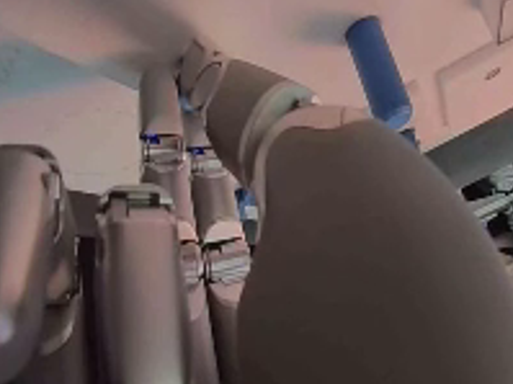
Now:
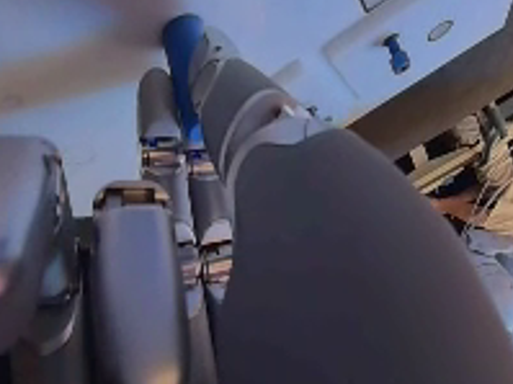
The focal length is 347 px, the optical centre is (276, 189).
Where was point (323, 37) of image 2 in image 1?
[442, 62]
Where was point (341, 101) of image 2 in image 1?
[433, 126]
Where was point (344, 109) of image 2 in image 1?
[432, 133]
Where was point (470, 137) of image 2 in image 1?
[507, 184]
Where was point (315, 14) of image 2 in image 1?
[447, 40]
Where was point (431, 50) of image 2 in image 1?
out of view
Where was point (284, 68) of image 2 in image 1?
[405, 86]
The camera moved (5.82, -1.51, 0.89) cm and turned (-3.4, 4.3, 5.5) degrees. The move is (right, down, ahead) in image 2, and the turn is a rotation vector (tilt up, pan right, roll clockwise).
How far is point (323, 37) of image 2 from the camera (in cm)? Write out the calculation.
Same point in image 1: (442, 62)
Lens distortion: too large to triangulate
Estimated depth ≈ 19.8 cm
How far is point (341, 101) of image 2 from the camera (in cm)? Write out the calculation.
Same point in image 1: (433, 126)
Lens distortion: too large to triangulate
Estimated depth ≈ 28.9 cm
